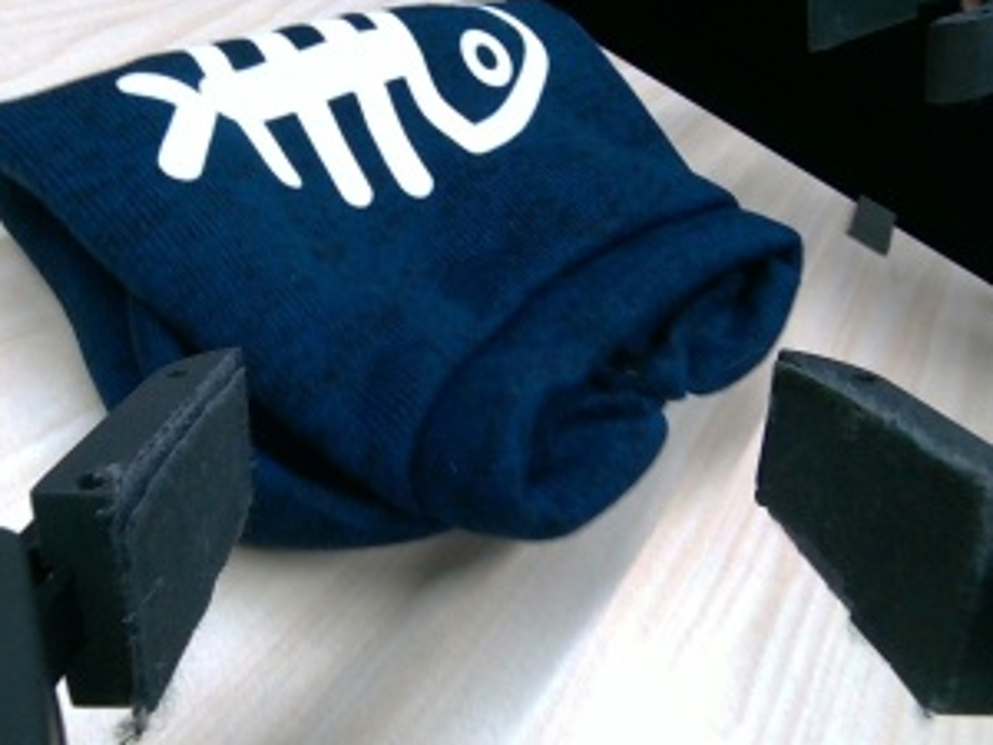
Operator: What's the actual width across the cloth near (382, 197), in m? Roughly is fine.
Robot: 0.19 m
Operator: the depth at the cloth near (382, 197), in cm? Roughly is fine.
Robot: 20 cm
